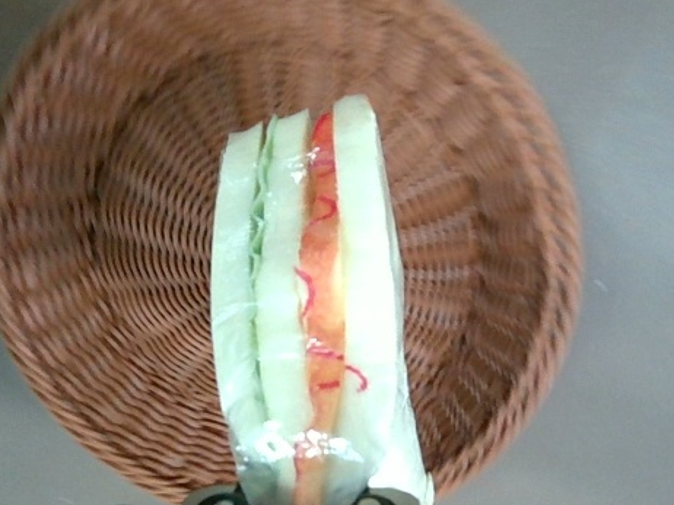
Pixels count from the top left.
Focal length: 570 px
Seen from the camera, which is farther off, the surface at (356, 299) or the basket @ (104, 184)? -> The basket @ (104, 184).
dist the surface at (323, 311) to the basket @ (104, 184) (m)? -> Roughly 0.228 m in a straight line.
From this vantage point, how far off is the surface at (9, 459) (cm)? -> The surface at (9, 459) sits about 39.3 cm away.
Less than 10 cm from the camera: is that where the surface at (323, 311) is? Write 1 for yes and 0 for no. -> 0
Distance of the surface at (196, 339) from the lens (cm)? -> Estimated at 33.1 cm.
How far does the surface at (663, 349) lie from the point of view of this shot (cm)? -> About 31.0 cm.
